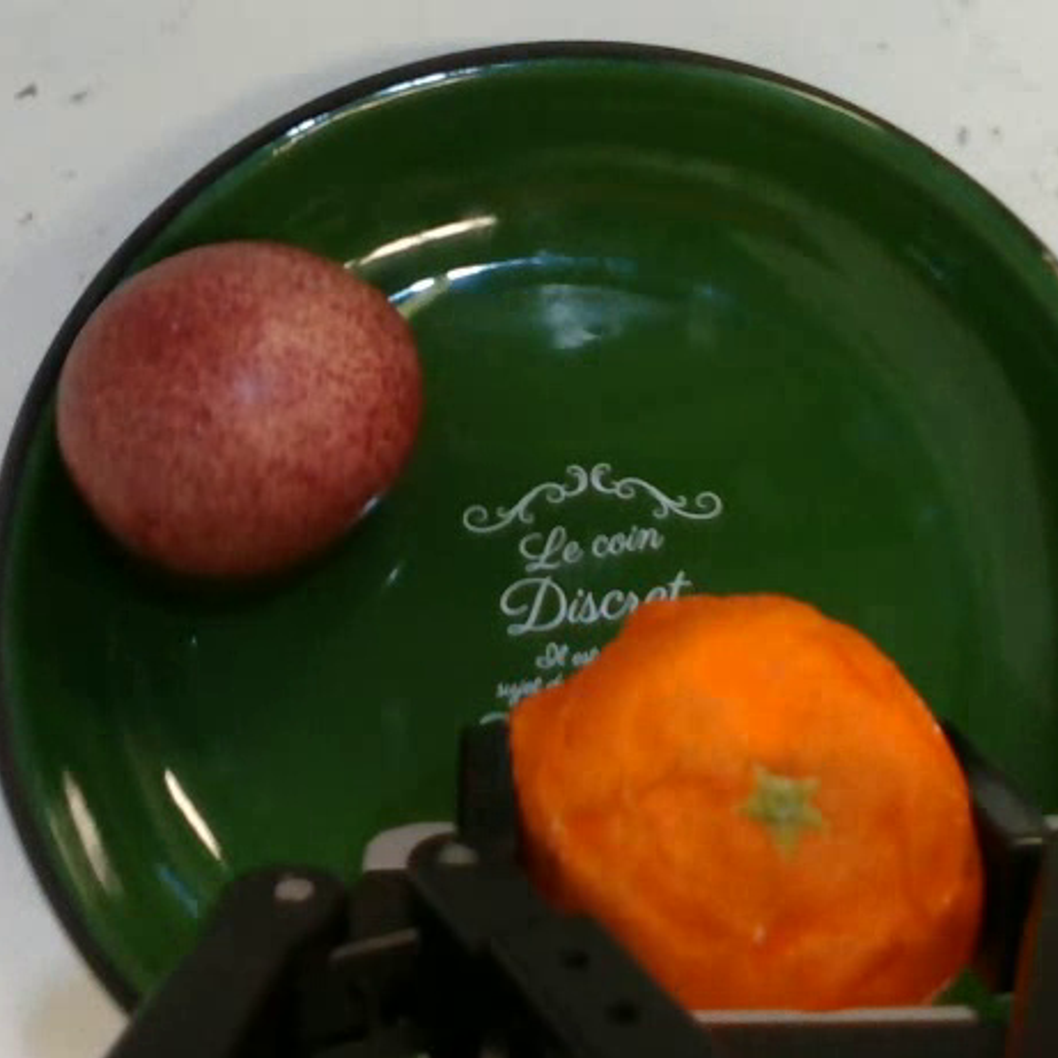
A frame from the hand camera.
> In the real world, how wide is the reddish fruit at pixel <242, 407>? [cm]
6.4 cm
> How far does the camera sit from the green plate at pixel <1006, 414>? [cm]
29.0 cm
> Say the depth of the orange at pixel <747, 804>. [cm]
14.7 cm
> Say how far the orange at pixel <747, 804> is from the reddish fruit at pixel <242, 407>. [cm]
12.2 cm
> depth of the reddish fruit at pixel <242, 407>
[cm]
23.5 cm
